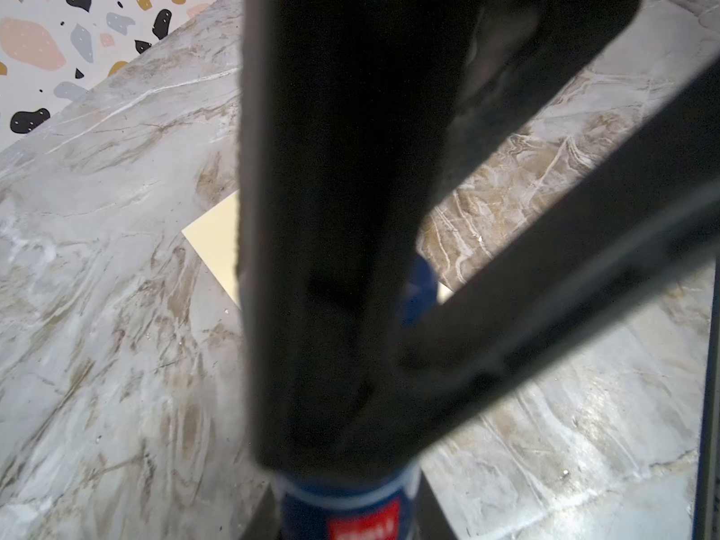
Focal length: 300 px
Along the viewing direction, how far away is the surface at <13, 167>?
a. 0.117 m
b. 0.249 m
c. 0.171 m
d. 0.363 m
d.

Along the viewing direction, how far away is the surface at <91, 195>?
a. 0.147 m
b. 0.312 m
b.

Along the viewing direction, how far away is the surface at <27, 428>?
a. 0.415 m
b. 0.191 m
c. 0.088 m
b.

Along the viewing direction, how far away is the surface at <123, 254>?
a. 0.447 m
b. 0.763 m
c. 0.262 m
c.

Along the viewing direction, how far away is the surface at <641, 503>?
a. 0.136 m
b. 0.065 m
a.

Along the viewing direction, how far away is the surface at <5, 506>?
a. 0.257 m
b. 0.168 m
b.

